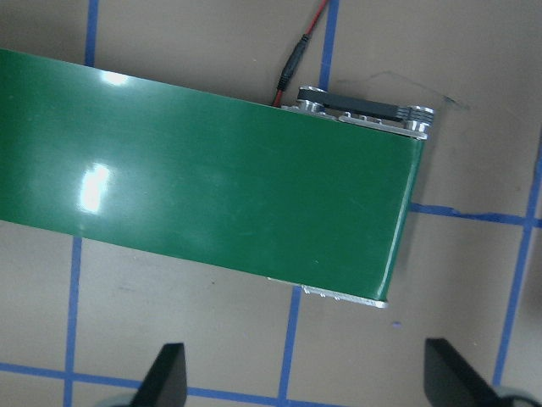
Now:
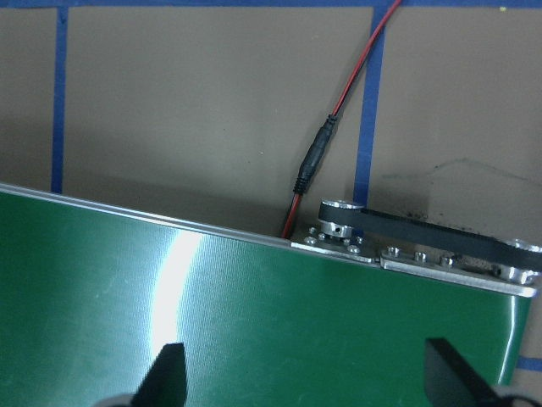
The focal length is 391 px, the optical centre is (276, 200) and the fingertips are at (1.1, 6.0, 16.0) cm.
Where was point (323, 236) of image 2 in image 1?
[301, 108]
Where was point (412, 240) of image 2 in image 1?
[358, 108]
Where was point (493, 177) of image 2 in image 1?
[405, 84]
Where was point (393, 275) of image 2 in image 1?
[346, 126]
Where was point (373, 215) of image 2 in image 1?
[334, 94]
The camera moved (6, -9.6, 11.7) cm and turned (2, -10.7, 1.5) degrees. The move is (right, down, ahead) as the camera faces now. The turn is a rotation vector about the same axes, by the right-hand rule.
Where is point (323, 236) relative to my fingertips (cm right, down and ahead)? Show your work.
Same point in image 1: (301, 108)
Lens distortion: small
Without the rotation = (301, 108) rotated by (-2, 10.7, -1.5) degrees = (373, 118)
Disparity in y = 118 − 236 = -118 px
Pixels from centre = 118 − 200 = -82 px
Depth = (focal length × move down − pixels from centre × move ahead) ÷ disparity = (391 × (-9.6) − (-82) × 11.7) ÷ (-118) = (-3753.6 − (-959.4)) ÷ (-118) = -2794.2 ÷ (-118) = 23.7 cm
Right of the camera = (x − centre x) × depth ÷ focal length = (323 − 276) × 23.7 ÷ 391 = 2.8 cm
Down from the camera = (y − centre y) × depth ÷ focal length = (236 − 200) × 23.7 ÷ 391 = 2.2 cm
Offset = (right, down, depth) − fingertips = (2.8, 2.2, 23.7) − (1.1, 6.0, 16.0) = (1.7, -3.8, 7.7) cm
Would closing now pinch that exact spot? no
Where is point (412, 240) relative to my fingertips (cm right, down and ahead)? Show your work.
Same point in image 1: (358, 108)
Lens distortion: small
Without the rotation = (358, 108) rotated by (-2, 10.7, -1.5) degrees = (435, 114)
Disparity in y = 114 − 240 = -126 px
Pixels from centre = 114 − 200 = -86 px
Depth = (focal length × move down − pixels from centre × move ahead) ÷ disparity = (391 × (-9.6) − (-86) × 11.7) ÷ (-126) = (-3753.6 − (-1006.2)) ÷ (-126) = -2747.4 ÷ (-126) = 21.8 cm
Right of the camera = (x − centre x) × depth ÷ focal length = (412 − 276) × 21.8 ÷ 391 = 7.6 cm
Down from the camera = (y − centre y) × depth ÷ focal length = (240 − 200) × 21.8 ÷ 391 = 2.2 cm
Offset = (right, down, depth) − fingertips = (7.6, 2.2, 21.8) − (1.1, 6.0, 16.0) = (6.5, -3.8, 5.8) cm
Would closing now pinch that exact spot? no
